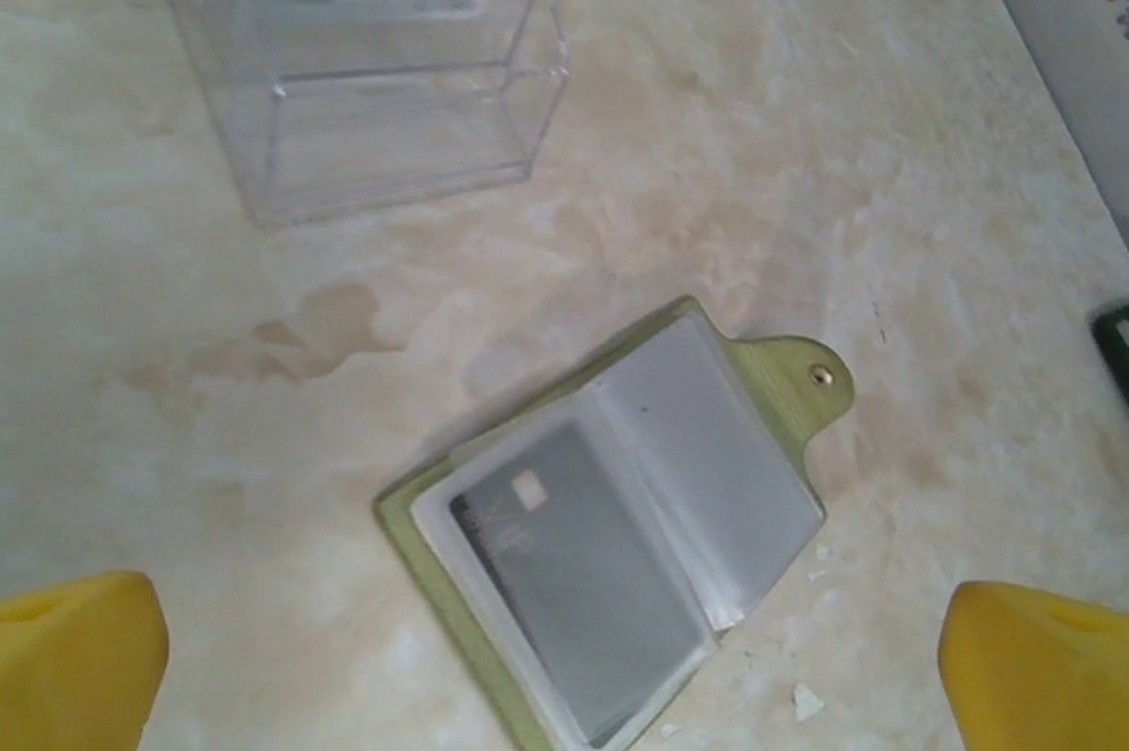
Give a pixel on the olive-green card holder, and its distance along the optical axis in cm.
<768, 382>, 32.3 cm
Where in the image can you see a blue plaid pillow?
I'd need a view that shows the blue plaid pillow, and this one doesn't.
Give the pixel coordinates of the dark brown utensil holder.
I don't see any dark brown utensil holder in this image.
